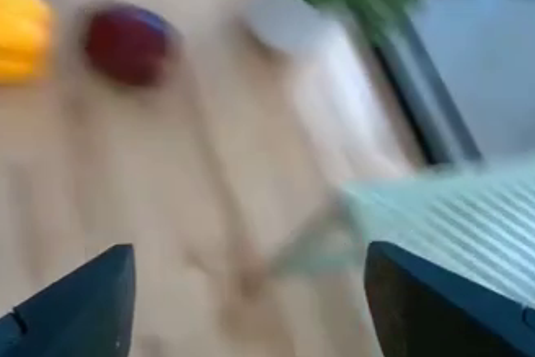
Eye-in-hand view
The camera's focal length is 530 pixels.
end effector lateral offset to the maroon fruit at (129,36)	left: 8.0 cm
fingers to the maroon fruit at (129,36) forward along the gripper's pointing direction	35.5 cm
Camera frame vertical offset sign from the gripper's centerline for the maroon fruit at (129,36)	up
